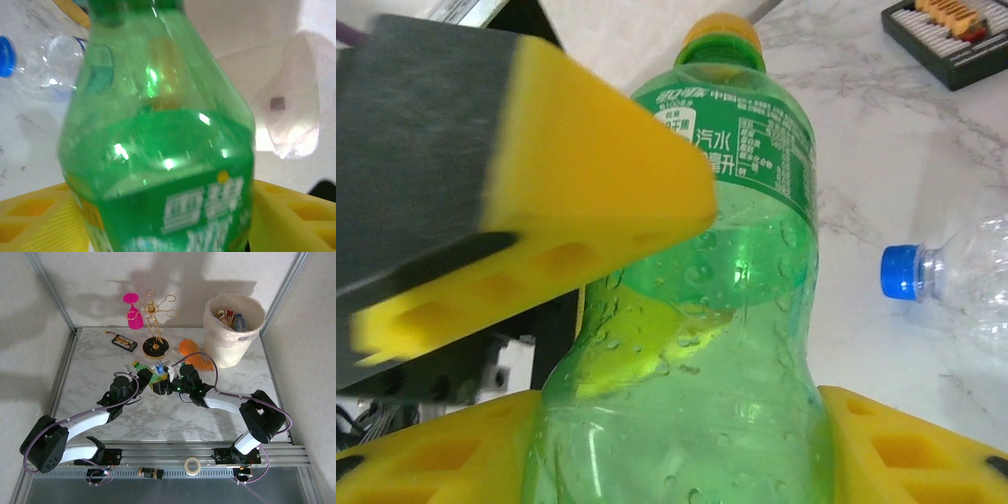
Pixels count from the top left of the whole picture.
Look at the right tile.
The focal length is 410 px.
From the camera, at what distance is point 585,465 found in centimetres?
6.6

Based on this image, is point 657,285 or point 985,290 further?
point 985,290

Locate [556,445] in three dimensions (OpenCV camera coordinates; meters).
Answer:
(-0.020, 0.032, 0.069)

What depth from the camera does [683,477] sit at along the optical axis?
64 mm

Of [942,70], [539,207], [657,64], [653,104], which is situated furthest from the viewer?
[657,64]

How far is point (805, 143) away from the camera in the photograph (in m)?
0.102

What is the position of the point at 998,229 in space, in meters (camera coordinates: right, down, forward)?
(0.159, -0.013, 0.199)

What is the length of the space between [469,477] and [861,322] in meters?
0.234

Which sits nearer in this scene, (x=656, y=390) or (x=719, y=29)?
(x=656, y=390)

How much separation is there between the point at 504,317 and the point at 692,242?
0.115 ft

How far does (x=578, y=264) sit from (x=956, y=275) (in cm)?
21.7

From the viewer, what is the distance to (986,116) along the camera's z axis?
0.957 ft

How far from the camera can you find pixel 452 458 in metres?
0.068

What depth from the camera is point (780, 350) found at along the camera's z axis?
0.251 ft

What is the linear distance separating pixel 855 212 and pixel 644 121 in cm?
27.2

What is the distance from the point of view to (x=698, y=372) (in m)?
0.070

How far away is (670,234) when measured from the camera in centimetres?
6.2

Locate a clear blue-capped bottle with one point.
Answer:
(956, 275)
